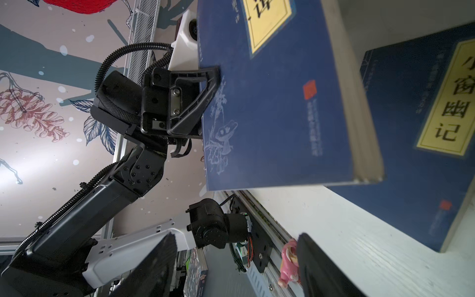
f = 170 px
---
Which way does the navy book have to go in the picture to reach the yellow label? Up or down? up
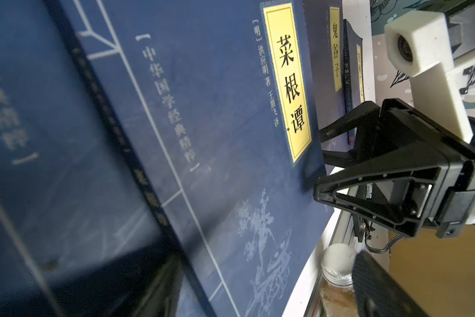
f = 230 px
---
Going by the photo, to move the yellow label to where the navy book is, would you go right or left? left
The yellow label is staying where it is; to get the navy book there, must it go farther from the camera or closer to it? farther
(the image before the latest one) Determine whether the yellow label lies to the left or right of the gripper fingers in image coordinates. right
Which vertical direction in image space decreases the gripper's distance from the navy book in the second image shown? up
